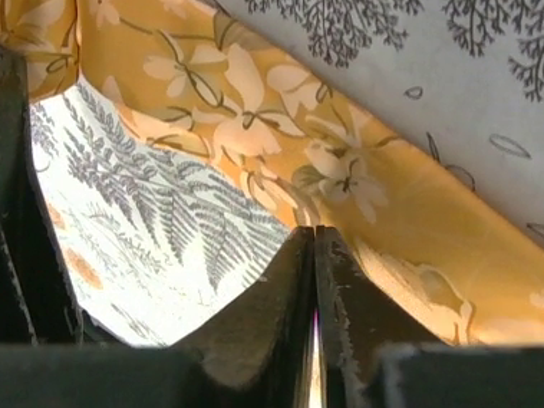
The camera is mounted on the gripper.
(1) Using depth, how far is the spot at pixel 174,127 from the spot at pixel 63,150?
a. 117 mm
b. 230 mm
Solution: a. 117 mm
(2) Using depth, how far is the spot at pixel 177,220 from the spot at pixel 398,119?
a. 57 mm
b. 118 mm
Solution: b. 118 mm
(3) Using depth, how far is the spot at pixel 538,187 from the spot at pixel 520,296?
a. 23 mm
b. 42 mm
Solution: a. 23 mm
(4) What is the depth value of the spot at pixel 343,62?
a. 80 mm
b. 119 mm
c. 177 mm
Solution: b. 119 mm
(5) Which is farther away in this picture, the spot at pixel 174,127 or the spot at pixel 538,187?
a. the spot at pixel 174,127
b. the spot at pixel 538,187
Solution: a. the spot at pixel 174,127
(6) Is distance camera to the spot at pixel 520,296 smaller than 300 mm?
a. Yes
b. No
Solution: a. Yes
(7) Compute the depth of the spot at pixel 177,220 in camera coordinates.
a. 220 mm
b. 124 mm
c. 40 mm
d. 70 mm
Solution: a. 220 mm
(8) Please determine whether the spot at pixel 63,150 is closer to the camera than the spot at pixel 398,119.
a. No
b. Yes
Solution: a. No
